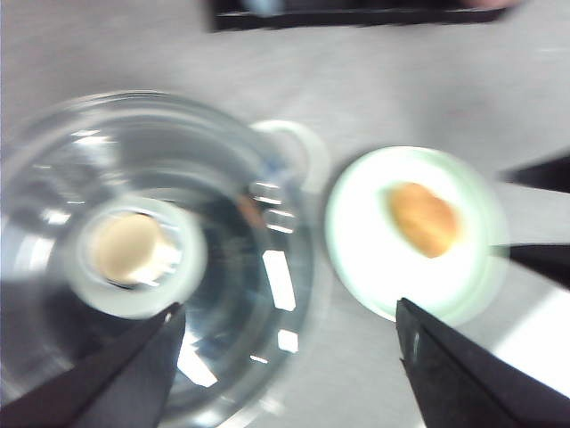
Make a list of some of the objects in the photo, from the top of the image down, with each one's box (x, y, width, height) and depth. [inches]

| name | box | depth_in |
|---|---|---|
| white plate | [325, 146, 183, 179] | 17.9 |
| orange food piece | [389, 183, 71, 75] | 17.1 |

